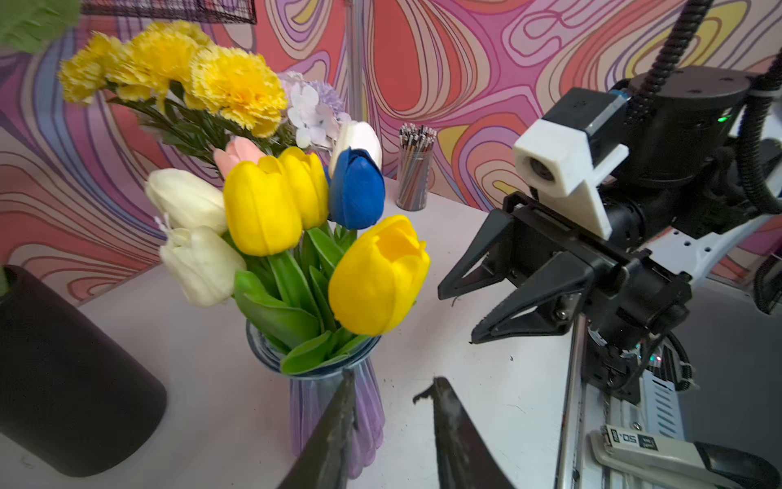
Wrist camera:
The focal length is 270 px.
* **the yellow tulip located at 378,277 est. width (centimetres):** 3
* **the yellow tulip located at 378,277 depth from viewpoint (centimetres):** 9
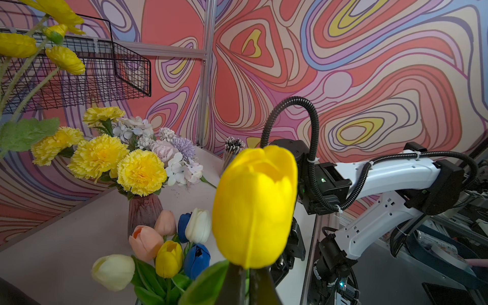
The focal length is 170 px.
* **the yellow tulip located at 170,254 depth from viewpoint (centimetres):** 20
